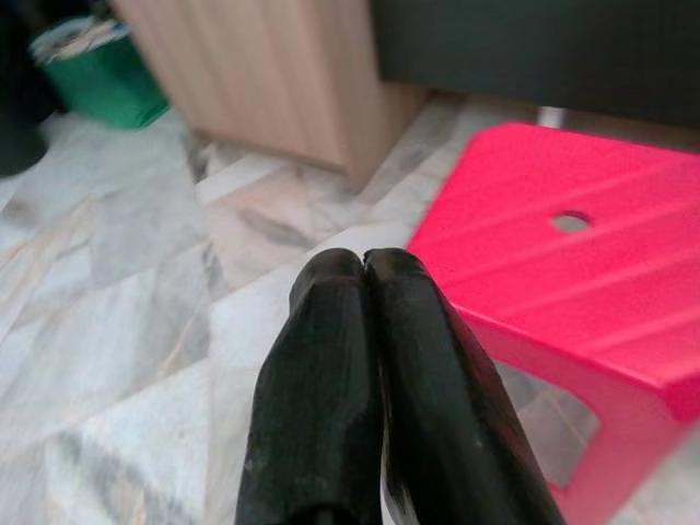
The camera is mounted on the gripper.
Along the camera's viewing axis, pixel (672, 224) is 15.5 inches out.
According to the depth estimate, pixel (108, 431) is 34.4 inches from the camera.
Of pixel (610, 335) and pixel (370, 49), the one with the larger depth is pixel (370, 49).
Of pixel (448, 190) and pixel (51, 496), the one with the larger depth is pixel (51, 496).
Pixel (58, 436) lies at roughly 35.0 inches from the camera.
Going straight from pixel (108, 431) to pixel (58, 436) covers 4.4 inches.
